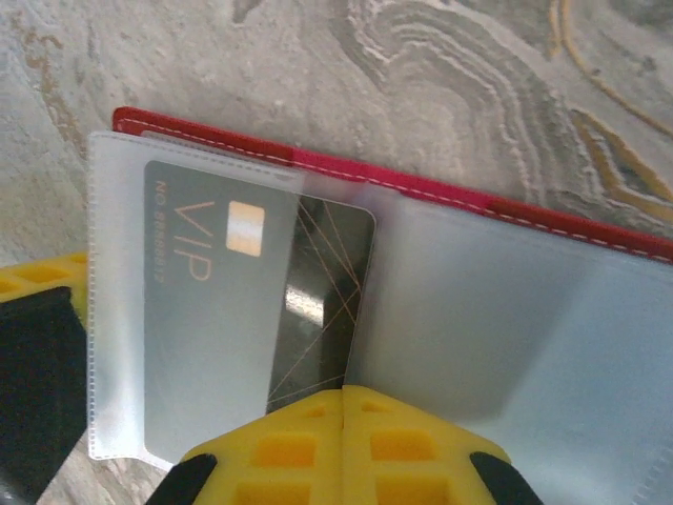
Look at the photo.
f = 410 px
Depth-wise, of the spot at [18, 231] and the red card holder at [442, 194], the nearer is the red card holder at [442, 194].
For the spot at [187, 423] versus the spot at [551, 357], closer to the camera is the spot at [551, 357].
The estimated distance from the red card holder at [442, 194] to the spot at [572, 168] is 0.9 inches.
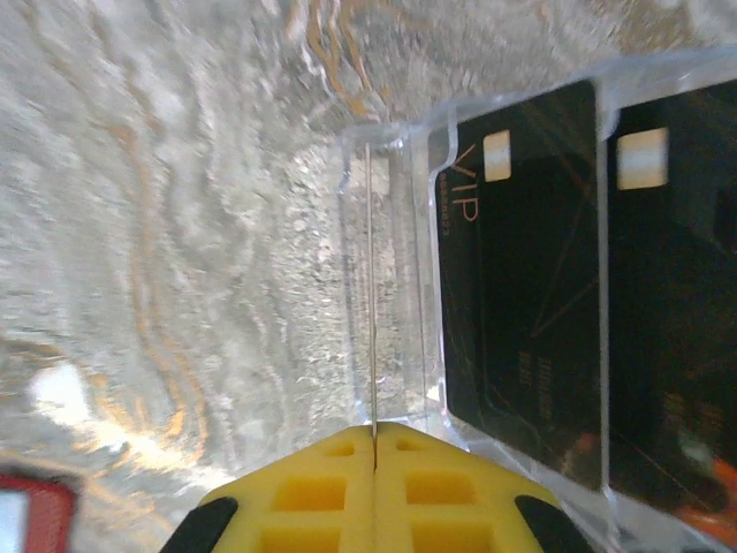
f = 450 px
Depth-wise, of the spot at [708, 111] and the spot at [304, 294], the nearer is the spot at [708, 111].
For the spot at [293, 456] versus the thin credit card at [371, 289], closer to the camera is the spot at [293, 456].
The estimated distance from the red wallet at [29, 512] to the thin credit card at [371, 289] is 5.8 inches.
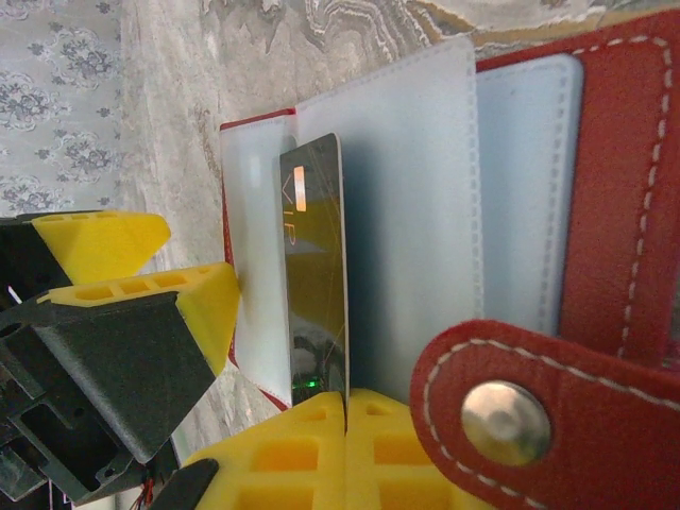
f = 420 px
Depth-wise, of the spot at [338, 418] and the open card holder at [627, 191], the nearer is the open card holder at [627, 191].
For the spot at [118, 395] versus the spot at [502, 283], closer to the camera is the spot at [502, 283].
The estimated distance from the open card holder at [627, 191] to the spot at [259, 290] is 4.6 inches.
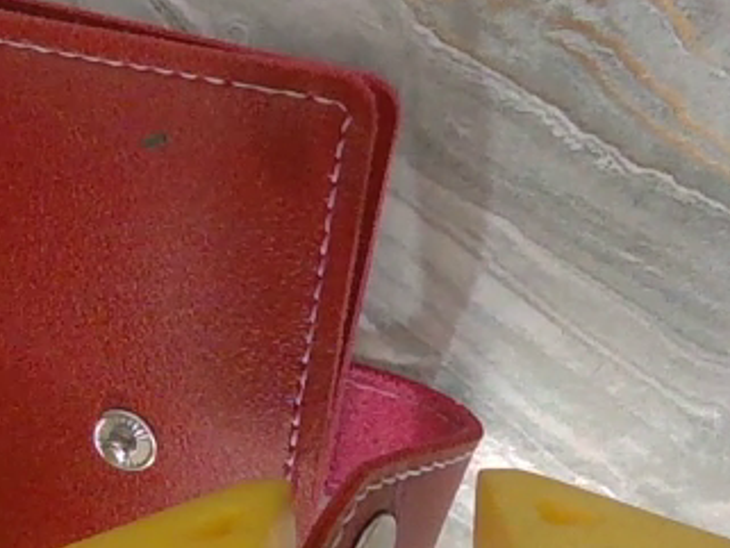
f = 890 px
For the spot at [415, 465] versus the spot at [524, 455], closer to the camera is the spot at [415, 465].
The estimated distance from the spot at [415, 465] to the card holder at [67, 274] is 1.9 inches.
